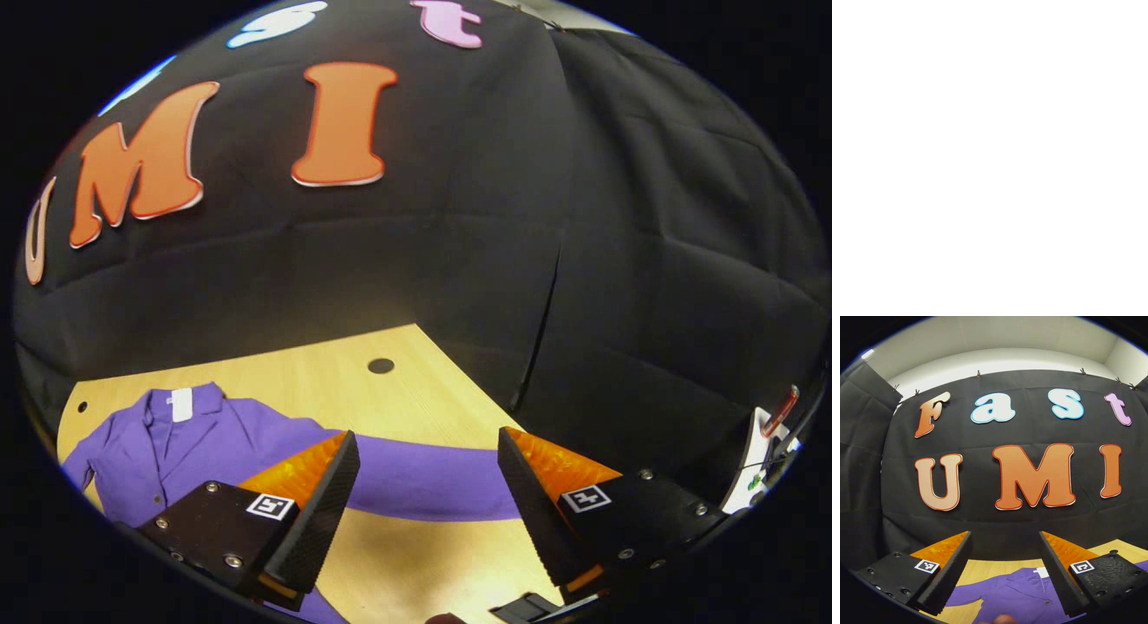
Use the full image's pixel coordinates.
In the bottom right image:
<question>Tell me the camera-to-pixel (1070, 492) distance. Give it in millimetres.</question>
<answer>557</answer>
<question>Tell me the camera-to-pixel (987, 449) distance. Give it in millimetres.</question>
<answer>661</answer>
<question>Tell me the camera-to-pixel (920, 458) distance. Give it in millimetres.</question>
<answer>746</answer>
